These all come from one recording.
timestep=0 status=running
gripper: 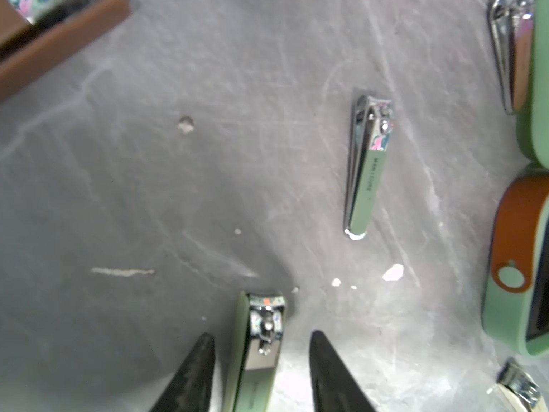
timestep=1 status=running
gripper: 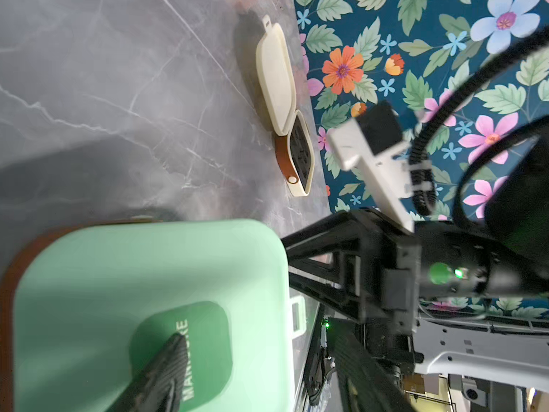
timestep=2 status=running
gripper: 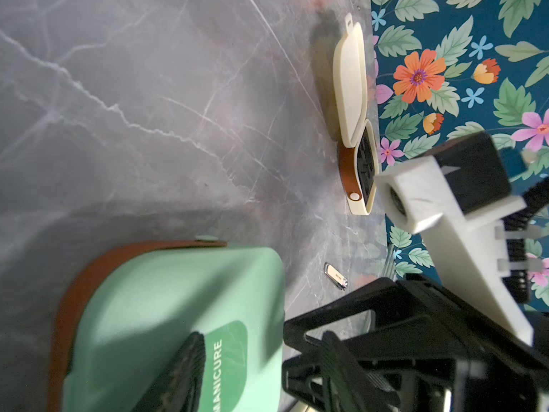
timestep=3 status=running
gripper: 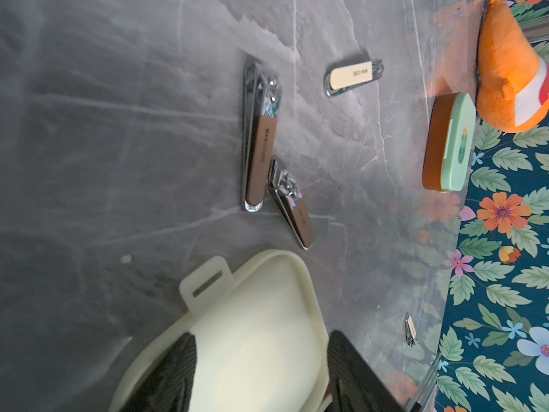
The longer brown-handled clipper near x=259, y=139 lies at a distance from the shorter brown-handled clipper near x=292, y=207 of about 38mm.
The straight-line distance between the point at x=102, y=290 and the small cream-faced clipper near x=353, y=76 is 165mm.
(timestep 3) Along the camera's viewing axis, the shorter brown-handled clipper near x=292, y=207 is 123mm out.
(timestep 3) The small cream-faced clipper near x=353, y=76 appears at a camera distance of 153mm.
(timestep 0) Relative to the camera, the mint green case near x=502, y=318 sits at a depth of 152mm.
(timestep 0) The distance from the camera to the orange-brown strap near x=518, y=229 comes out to 142mm.
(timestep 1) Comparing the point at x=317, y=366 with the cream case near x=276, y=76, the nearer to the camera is the cream case near x=276, y=76.
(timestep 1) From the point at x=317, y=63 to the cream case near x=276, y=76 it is 319mm.
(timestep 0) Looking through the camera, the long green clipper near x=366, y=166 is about 105mm away.
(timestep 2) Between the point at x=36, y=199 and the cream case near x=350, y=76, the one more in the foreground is the point at x=36, y=199.
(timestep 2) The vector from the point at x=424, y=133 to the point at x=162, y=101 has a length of 572mm.
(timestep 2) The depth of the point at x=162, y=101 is 105mm.
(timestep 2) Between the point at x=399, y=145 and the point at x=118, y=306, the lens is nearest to the point at x=118, y=306.
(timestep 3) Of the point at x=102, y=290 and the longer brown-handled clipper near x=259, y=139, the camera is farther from the longer brown-handled clipper near x=259, y=139.
